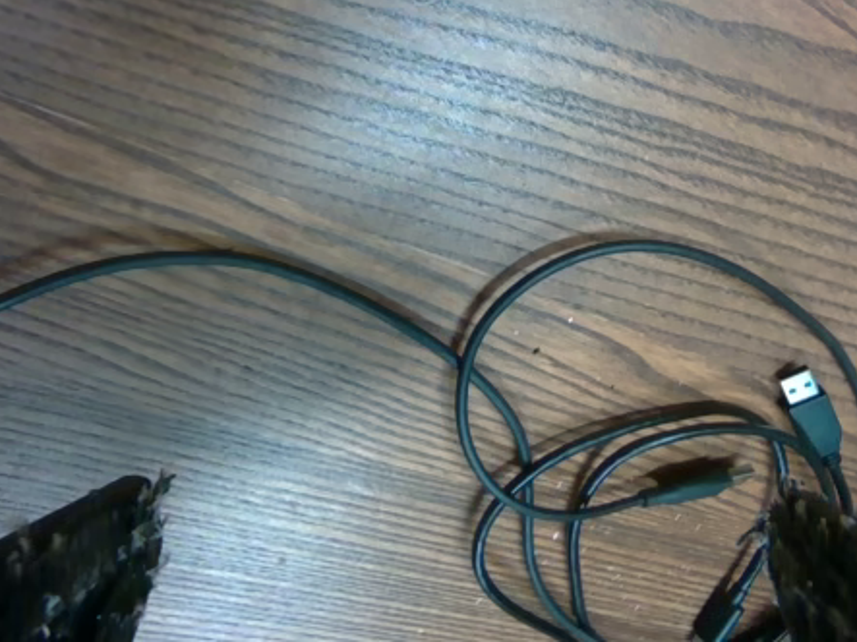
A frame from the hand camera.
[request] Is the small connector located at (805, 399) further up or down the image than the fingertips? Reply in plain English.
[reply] In the image, the small connector located at (805, 399) appears further up.
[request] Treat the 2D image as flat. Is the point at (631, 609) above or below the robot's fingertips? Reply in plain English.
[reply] The point at (631, 609) appears below the robot's fingertips in the 2D image.
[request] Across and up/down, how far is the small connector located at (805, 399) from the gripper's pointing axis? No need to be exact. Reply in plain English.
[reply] It's 13 centimeters to the right and 7 centimeters down in the gripper's frame.
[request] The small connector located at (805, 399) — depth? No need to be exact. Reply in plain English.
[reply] I'd say 25 centimeters.
